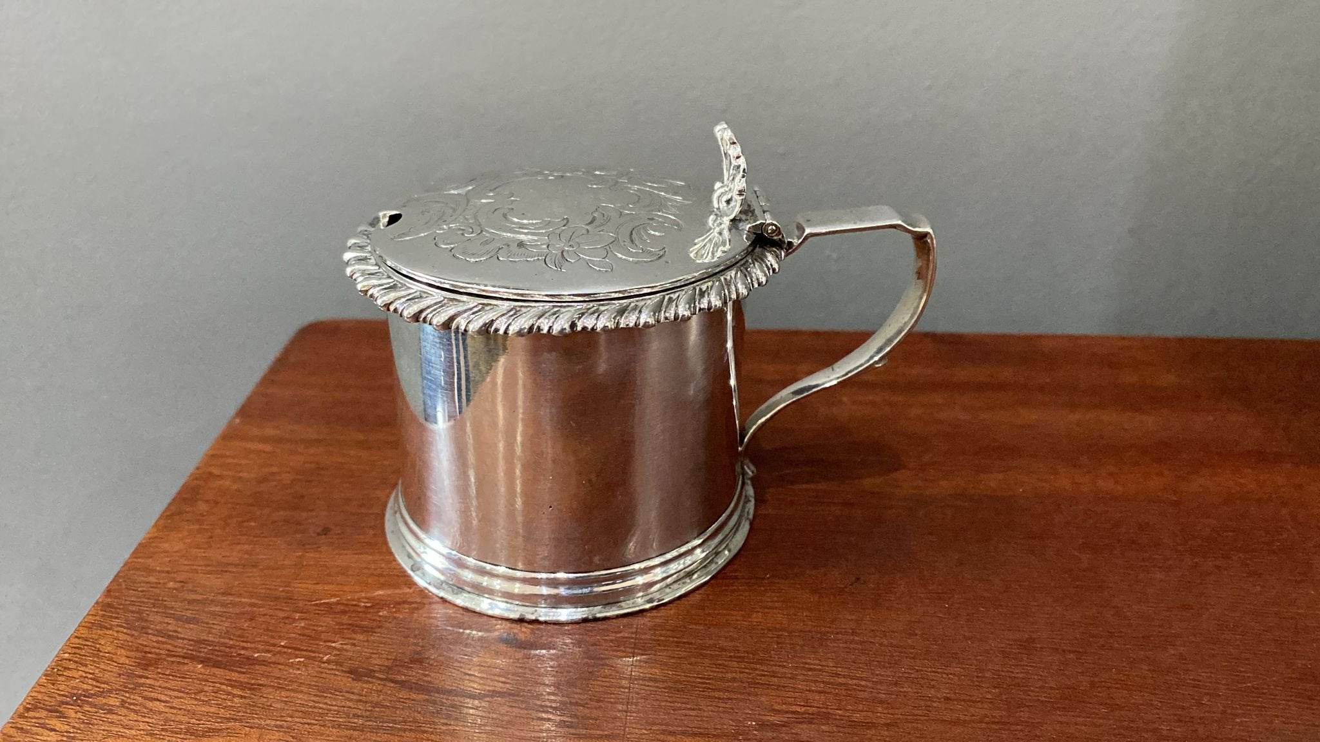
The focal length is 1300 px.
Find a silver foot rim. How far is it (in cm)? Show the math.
Pixel: (568, 585)
Opposite edges: (412, 577), (737, 551)
Size in the image = sqrt((737 - 412)^2 + (577 - 551)^2) = 326 px
Actual size ≈ 5.5 cm
Depth = focal length * actual size / size in the image = 1300 * 5.5 / 326 = 21.9 cm
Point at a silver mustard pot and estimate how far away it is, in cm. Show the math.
Pixel: (586, 378)
Opposite edges: (420, 584), (745, 164)
Size in the image = sqrt((745 - 420)^2 + (584 - 164)^2) = 531 px
Actual size ≈ 8.6 cm
Depth = focal length * actual size / size in the image = 1300 * 8.6 / 531 = 21.1 cm
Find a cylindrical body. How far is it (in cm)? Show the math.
Pixel: (569, 464)
Opposite edges: (400, 482), (738, 442)
Size in the image = sqrt((738 - 400)^2 + (482 - 442)^2) = 340 px
Actual size ≈ 5.6 cm
Depth = focal length * actual size / size in the image = 1300 * 5.6 / 340 = 21.4 cm
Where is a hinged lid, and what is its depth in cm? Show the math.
Pixel: (566, 251)
Opposite edges: (349, 267), (776, 235)
Size in the image = sqrt((776 - 349)^2 + (267 - 235)^2) = 428 px
Actual size ≈ 6.7 cm
Depth = focal length * actual size / size in the image = 1300 * 6.7 / 428 = 20.4 cm
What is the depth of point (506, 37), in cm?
29.2
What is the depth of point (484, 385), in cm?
20.1
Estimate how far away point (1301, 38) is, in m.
0.293
